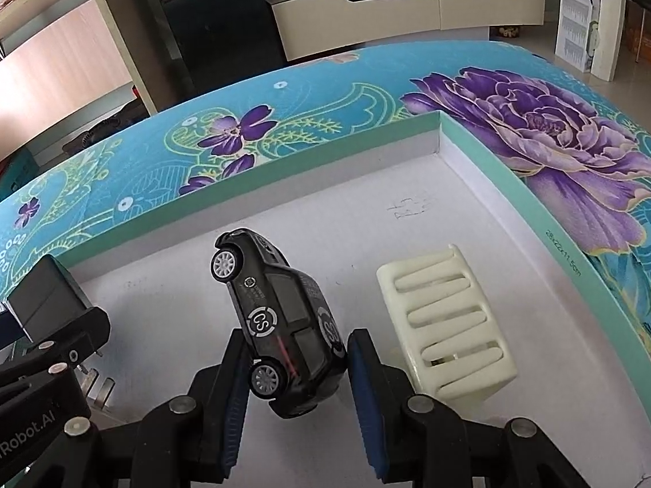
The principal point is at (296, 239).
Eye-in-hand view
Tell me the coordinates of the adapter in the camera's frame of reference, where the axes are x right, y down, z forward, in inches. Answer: -5.1, 0.9, 5.8
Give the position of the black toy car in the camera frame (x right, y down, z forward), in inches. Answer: -0.2, 0.8, 4.4
